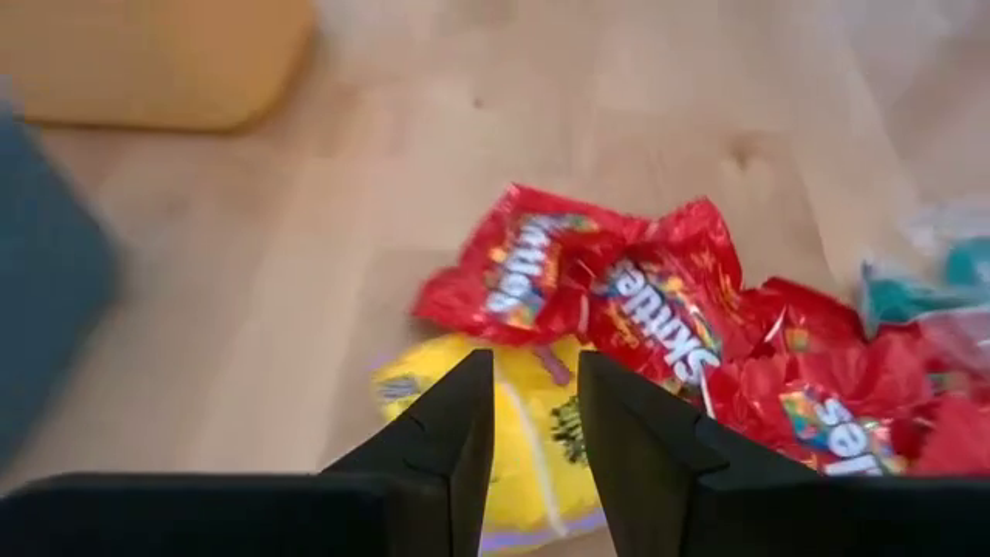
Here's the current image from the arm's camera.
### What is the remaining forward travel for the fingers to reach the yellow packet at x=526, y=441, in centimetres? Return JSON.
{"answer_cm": 4}

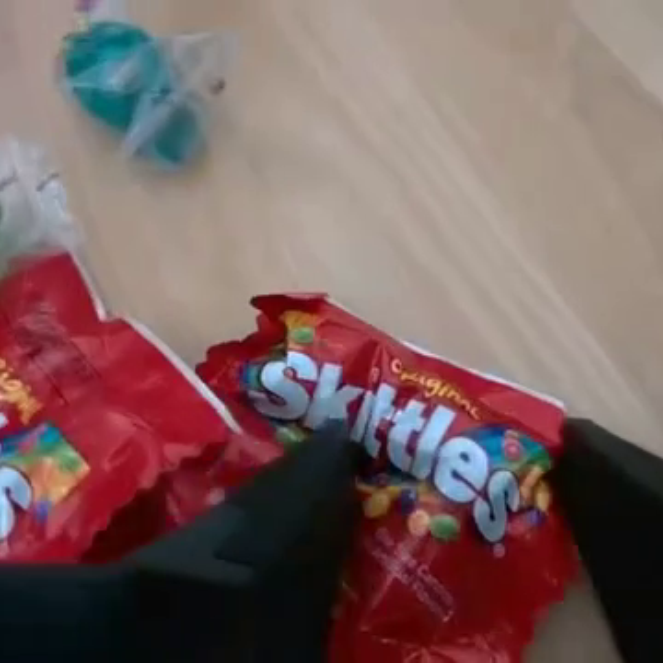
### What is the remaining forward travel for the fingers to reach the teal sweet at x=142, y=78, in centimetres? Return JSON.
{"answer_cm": 3}

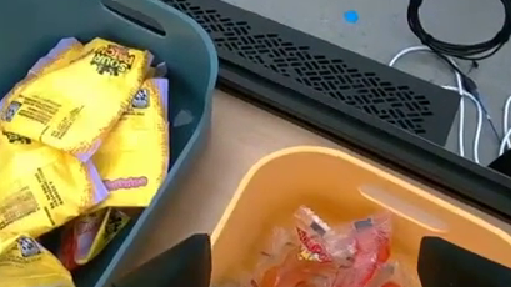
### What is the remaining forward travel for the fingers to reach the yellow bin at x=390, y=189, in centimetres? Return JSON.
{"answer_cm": 8}

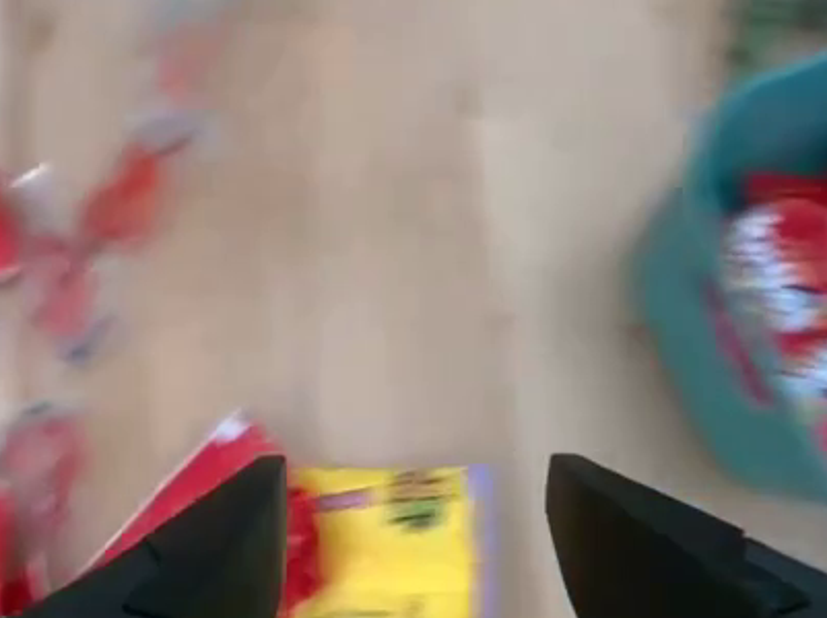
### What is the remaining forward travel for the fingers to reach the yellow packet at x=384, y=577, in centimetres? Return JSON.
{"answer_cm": 10}

